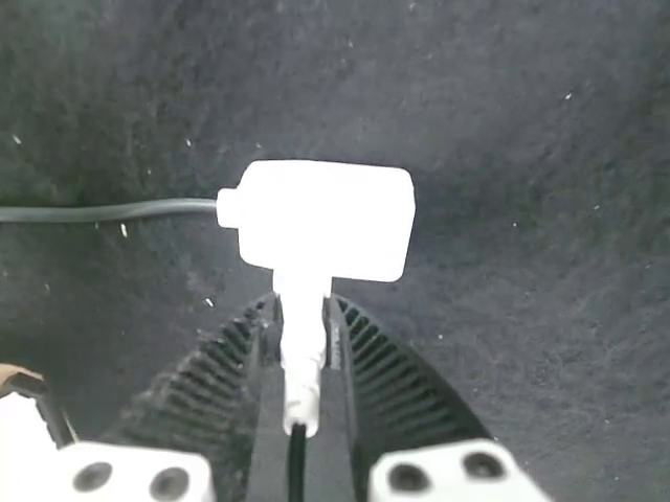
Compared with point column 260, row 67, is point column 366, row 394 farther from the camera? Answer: nope
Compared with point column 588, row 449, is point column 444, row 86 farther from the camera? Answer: nope
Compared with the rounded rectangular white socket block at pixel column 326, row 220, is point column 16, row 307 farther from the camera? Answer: yep
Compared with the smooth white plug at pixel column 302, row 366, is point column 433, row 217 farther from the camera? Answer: yep
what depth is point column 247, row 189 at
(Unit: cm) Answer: 12.8 centimeters
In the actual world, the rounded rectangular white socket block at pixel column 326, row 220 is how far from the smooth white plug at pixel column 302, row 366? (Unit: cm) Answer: 3.8 centimeters
